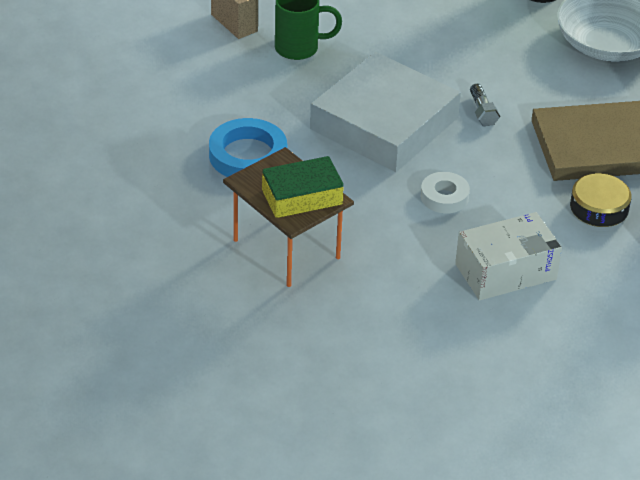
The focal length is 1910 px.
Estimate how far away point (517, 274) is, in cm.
260.7
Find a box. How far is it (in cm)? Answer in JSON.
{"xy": [508, 255], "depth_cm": 258.9}
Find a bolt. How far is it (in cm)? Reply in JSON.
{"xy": [484, 107], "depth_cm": 287.2}
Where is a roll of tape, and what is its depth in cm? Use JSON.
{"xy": [239, 133], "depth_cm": 284.0}
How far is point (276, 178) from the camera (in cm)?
256.1
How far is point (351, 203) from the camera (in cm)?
258.8
